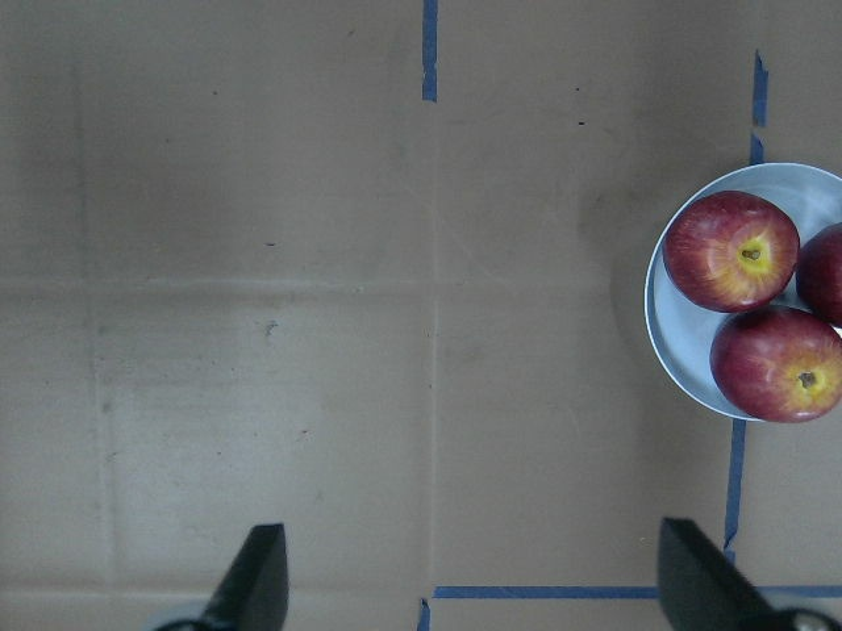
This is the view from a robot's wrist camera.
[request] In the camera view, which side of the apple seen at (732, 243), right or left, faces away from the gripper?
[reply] Right
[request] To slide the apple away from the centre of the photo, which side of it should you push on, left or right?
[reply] Left
